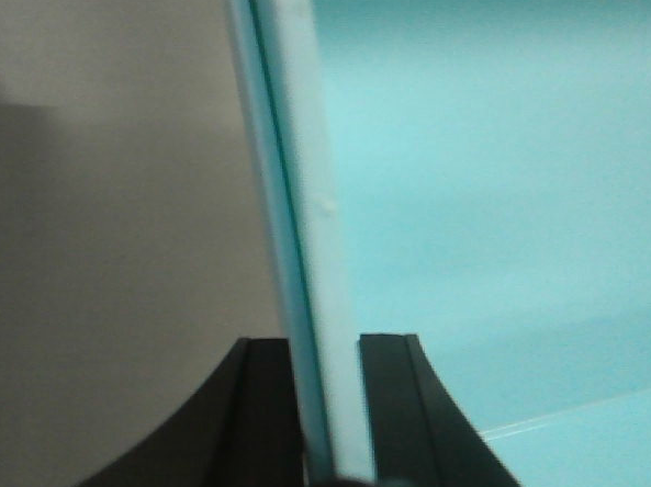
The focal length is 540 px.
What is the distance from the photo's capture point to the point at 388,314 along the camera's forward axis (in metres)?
0.217

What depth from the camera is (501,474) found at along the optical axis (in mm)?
73

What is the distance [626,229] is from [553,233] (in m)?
0.032

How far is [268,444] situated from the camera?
0.264ft

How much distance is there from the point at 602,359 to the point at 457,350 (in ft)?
0.191

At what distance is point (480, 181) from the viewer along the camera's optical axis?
0.207 m

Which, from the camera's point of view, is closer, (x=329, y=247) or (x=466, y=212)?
(x=329, y=247)

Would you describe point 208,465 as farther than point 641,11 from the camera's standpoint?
No

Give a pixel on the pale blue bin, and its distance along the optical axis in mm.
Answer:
[506, 195], 209 mm

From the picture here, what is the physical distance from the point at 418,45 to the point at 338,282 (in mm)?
138

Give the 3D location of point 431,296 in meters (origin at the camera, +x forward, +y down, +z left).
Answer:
(0.215, 0.021, -0.042)

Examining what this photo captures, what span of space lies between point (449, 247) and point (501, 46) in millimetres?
77

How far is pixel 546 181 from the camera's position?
211 mm

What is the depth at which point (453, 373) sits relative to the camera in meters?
0.216

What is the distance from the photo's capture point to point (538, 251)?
8.43 inches

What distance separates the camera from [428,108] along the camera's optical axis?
199 millimetres

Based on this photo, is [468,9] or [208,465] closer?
[208,465]

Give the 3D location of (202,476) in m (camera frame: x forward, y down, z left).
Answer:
(0.072, 0.030, 0.016)
